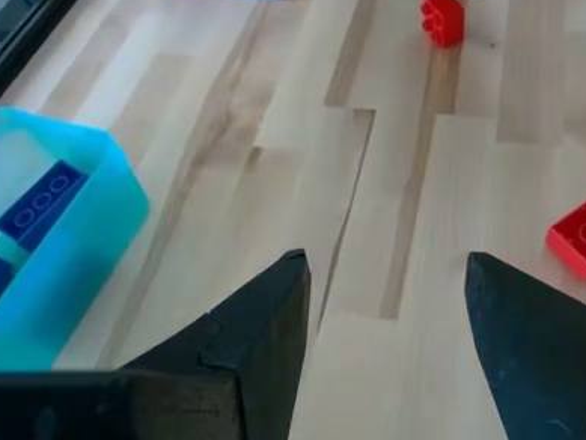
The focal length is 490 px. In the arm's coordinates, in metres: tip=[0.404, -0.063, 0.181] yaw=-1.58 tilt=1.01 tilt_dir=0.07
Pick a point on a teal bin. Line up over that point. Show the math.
Teal bin: pixel (86, 198)
Where the gripper would land: (406, 430)
Error right in the image ≈ -0.177 m
Error up in the image ≈ 0.117 m
Image right, in the arm's axes = (cos(yaw), sin(yaw)) = (cos(-1.58), sin(-1.58)) = (-0.009, -1.000)
Image up, in the arm's axes = (-sin(yaw), cos(yaw)) = (1.000, -0.009)
Move = error right * image right + error up * image up = -0.177 * (-0.009, -1.000) + 0.117 * (1.000, -0.009) = (0.119, 0.176) m
Goal = tip + move = (0.404, -0.063) + (0.119, 0.176) = (0.523, 0.113) m
Distance to move = sqrt(0.119^2 + 0.176^2) = 0.212 m
Lined up before moving (within 0.02 m)? 0.212 >= 0.02, so no
